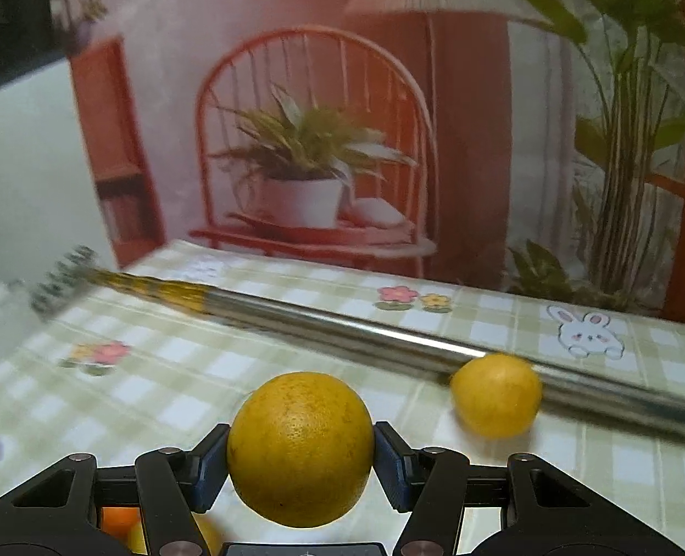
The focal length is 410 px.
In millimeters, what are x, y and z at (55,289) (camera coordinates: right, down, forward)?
(-454, 3, 541)

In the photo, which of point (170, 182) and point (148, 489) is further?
point (170, 182)

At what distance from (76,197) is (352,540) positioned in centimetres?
139.4

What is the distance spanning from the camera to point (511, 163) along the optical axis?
54.6 centimetres

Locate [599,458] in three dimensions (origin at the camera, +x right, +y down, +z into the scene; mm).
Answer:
(181, 115, 223)

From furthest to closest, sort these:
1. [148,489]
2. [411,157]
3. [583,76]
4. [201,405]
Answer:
[411,157]
[583,76]
[201,405]
[148,489]

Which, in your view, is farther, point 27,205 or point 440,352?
point 27,205

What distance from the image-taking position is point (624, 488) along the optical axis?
0.20 m

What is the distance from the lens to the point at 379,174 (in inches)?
24.56

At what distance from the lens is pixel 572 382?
25.8cm

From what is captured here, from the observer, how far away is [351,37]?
0.53 m

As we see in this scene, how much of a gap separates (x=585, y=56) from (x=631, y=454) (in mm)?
492

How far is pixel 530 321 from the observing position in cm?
37.9

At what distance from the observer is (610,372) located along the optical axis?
298 millimetres

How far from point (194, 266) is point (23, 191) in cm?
107.7

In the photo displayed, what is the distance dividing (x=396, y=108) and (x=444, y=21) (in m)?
0.15

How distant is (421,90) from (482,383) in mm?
449

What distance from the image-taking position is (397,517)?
20.6 cm

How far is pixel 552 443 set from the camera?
24.1 cm

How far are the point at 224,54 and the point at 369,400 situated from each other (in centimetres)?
59.9

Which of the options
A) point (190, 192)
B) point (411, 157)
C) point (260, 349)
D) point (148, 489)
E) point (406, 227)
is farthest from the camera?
point (190, 192)

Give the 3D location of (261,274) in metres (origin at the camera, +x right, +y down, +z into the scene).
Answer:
(-0.099, -0.005, 0.502)

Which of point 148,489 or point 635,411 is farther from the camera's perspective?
point 635,411
